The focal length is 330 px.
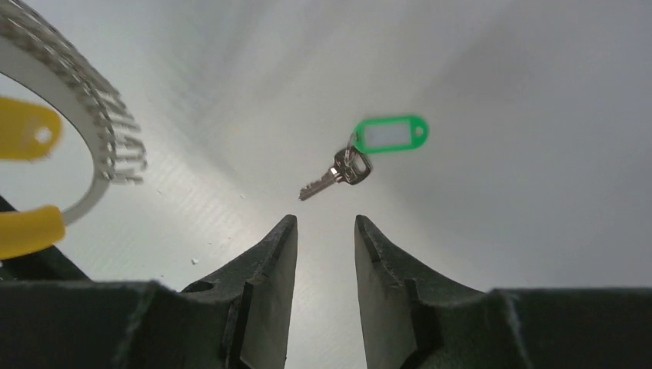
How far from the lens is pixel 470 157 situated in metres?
0.214

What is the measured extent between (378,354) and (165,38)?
0.233 metres

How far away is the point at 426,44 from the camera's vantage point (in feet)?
0.681

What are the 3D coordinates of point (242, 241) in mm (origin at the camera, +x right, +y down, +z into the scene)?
(-61, 40, 234)

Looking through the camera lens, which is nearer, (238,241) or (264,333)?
(264,333)

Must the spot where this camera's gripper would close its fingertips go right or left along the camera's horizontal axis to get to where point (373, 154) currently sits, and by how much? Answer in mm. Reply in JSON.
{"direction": "right", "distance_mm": 31}

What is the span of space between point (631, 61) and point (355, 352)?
0.849ft

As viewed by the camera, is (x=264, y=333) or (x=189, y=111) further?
(x=189, y=111)

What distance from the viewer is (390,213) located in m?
0.223

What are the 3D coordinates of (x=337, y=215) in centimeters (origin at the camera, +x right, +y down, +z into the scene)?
(0.6, 2.1, 22.6)

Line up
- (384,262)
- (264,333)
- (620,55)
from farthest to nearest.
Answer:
(620,55), (384,262), (264,333)

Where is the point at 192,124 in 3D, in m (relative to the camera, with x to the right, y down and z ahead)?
(-0.094, -0.042, 0.226)

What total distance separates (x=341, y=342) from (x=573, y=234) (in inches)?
6.81

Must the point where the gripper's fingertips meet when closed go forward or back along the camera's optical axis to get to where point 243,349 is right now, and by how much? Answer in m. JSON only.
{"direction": "back", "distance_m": 0.092}

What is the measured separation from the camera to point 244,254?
97mm

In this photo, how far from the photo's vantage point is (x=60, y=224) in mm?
119

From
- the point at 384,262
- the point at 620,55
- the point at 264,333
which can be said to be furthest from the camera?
the point at 620,55

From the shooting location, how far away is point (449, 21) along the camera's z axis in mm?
205

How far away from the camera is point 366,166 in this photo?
0.218 m

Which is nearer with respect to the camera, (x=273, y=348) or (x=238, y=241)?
(x=273, y=348)

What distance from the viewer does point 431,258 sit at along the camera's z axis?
0.224 m

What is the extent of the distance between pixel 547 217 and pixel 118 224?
29.8cm

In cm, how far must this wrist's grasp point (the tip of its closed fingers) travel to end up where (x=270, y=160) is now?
9.1

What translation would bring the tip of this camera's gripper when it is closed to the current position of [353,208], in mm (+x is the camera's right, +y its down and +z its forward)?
(18, -1, 75)

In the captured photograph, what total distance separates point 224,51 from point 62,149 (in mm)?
140

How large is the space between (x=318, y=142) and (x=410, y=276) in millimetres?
151

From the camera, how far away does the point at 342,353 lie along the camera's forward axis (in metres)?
0.238
